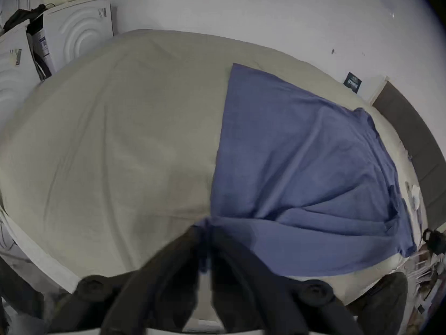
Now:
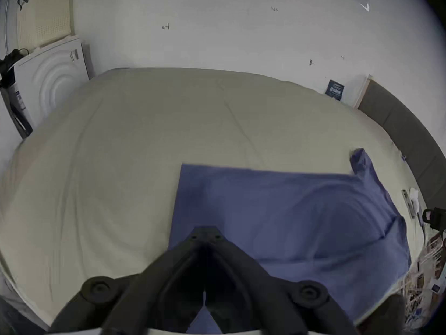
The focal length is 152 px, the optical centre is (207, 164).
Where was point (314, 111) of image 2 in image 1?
[330, 89]
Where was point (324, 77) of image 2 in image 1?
[343, 69]
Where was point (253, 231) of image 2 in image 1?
[284, 144]
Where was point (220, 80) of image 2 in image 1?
[247, 48]
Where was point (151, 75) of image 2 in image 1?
[180, 35]
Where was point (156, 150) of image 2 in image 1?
[193, 77]
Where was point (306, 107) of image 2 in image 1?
[324, 84]
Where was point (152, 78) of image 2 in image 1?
[182, 37]
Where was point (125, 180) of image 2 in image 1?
[164, 92]
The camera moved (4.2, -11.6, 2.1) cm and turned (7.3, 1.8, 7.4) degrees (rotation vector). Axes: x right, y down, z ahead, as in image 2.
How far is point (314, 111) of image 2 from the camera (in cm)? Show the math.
In image 1: (330, 89)
Lens distortion: too large to triangulate
Depth by eye ≈ 52.1 cm
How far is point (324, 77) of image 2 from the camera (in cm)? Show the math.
In image 1: (343, 69)
Lens distortion: too large to triangulate
Depth by eye ≈ 79.4 cm
